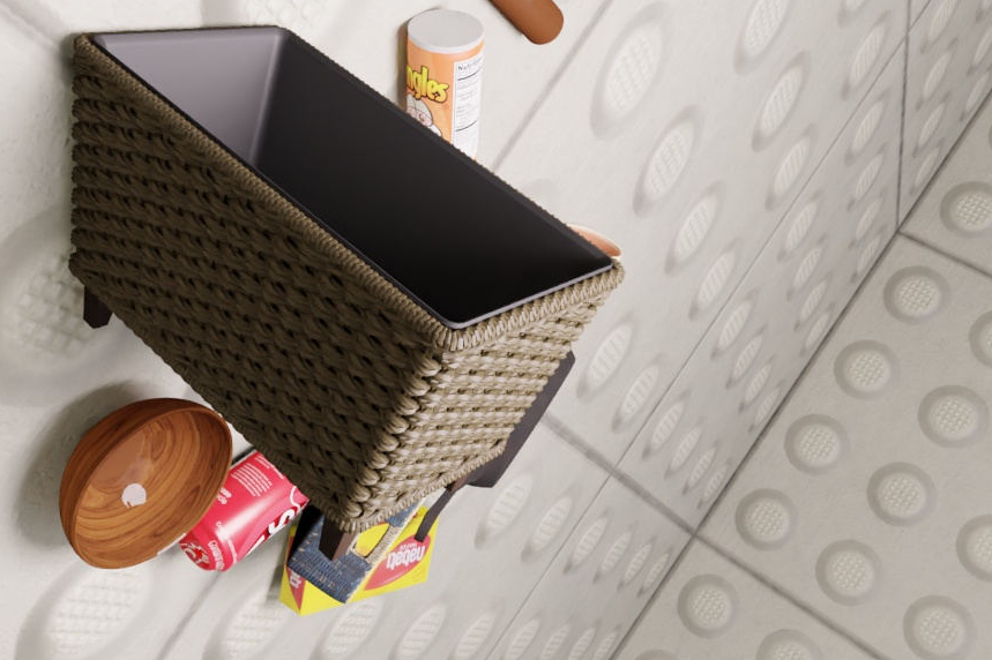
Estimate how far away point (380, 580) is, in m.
1.19
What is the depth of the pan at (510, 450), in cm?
128.8
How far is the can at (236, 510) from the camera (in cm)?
98.3
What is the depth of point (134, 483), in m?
0.79
